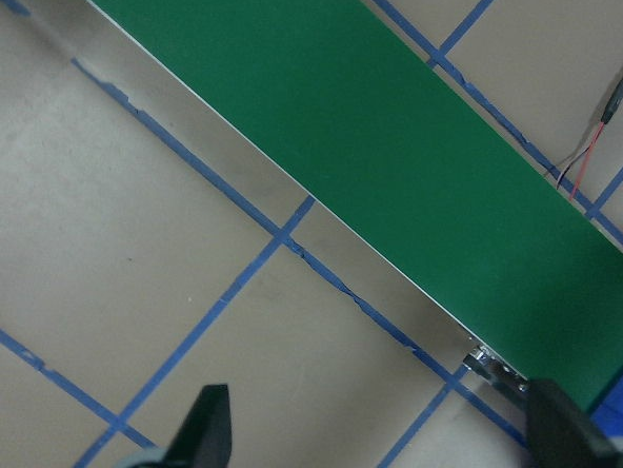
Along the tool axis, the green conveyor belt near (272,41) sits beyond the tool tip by 261 mm.
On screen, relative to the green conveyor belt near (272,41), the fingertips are lower.
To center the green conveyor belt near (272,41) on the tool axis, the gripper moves 68 mm to the left and 172 mm up.
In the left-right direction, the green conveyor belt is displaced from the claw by 68 mm to the left.
